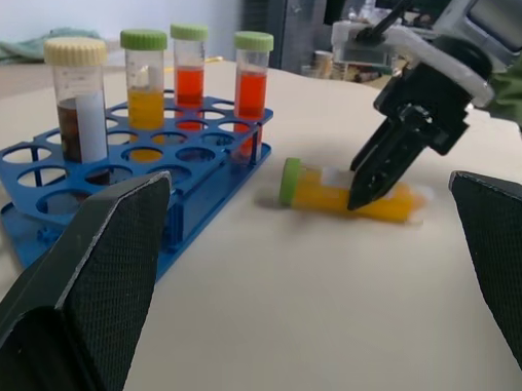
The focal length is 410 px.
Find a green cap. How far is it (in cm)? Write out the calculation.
Location: (142, 40)
Edge pixels: (120, 40), (166, 40)
Apparent span = 166 − 120 = 46 px
Actual span ≈ 3.3 cm
Depth = focal length × actual span ÷ apparent span = 410 × 3.3 ÷ 46 = 29.4 cm
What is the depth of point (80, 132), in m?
0.248
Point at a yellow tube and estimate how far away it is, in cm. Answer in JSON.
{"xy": [308, 187], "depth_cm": 31.9}
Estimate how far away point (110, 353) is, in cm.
6.7
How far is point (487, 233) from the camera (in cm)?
8.5
